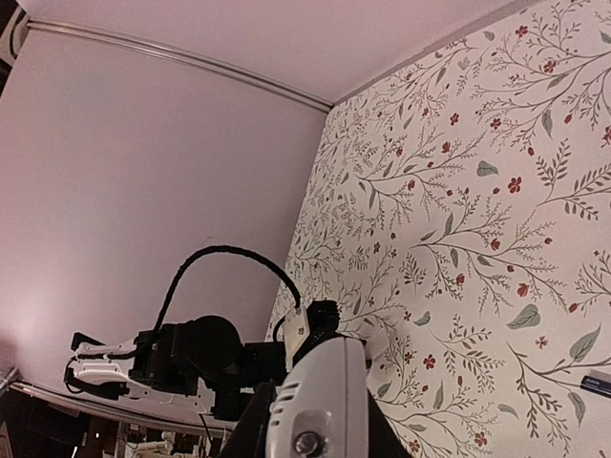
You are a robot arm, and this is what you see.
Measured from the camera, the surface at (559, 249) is 0.209 metres away.
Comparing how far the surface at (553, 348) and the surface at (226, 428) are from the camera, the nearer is the surface at (553, 348).
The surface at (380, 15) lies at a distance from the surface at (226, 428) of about 1.110 metres.
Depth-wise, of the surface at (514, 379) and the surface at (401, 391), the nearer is the surface at (514, 379).
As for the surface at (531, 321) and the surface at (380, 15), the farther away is the surface at (380, 15).
